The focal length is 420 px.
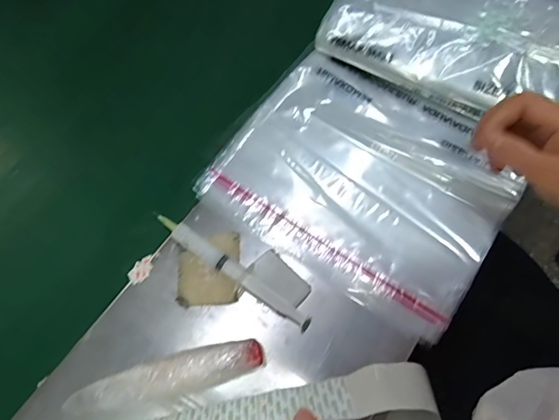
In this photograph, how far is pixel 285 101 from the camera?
456mm

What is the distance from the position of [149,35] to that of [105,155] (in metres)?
0.249

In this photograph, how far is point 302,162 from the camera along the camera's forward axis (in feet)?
1.418

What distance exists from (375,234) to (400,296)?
61 millimetres

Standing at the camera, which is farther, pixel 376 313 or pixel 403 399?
pixel 376 313

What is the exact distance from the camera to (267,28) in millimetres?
670

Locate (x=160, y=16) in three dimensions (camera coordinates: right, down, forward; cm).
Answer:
(-21.0, -34.3, 75.2)

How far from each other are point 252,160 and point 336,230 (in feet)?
0.366

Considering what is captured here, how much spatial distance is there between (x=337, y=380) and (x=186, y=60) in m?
0.631

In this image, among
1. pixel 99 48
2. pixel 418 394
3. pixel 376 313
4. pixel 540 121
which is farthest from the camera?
pixel 99 48

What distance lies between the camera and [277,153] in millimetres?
436

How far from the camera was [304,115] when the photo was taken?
45.2cm

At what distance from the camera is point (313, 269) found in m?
0.391

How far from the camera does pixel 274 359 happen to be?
0.367m

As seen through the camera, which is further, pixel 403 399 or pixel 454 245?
pixel 454 245

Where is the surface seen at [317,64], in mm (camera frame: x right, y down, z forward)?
(43, -167, 487)

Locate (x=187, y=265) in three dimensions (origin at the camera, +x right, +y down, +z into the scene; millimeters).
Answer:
(-85, 51, 391)

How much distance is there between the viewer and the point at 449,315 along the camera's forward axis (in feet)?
1.208

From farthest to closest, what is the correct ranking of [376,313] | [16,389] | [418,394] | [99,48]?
[99,48] > [16,389] > [376,313] > [418,394]

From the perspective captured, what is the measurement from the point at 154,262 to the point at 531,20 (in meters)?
0.435

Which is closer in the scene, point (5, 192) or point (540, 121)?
point (540, 121)

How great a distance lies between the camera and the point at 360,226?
40.3cm

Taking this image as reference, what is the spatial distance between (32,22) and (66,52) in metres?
0.075
